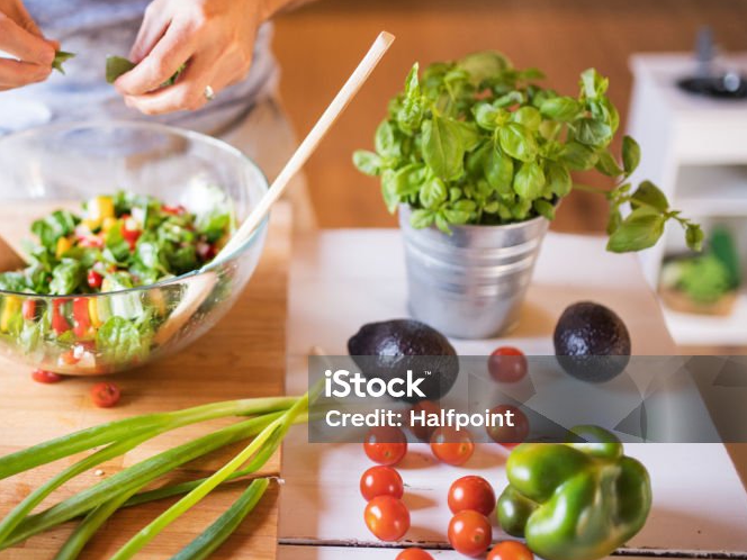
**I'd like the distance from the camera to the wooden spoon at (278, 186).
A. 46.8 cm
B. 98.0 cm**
B. 98.0 cm

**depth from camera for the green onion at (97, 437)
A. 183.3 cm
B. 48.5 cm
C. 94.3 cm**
C. 94.3 cm

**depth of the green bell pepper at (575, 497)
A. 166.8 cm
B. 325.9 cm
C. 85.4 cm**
C. 85.4 cm

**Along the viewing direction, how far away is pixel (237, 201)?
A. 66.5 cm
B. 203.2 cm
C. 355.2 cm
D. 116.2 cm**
D. 116.2 cm

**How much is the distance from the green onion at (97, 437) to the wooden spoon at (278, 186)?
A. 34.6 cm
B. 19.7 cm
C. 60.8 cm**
B. 19.7 cm

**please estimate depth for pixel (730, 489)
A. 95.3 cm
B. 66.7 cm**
A. 95.3 cm

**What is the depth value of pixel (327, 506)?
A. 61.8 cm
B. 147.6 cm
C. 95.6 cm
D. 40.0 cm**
C. 95.6 cm

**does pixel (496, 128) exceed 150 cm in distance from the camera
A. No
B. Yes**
A. No

